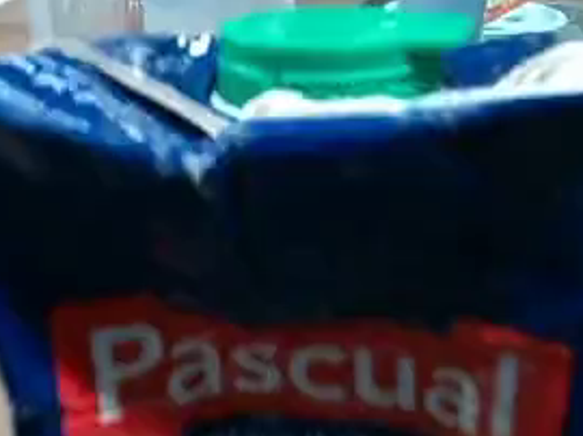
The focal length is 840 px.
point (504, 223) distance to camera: 0.070 metres
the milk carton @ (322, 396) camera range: 0.082 metres
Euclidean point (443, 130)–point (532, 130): 0.007 metres
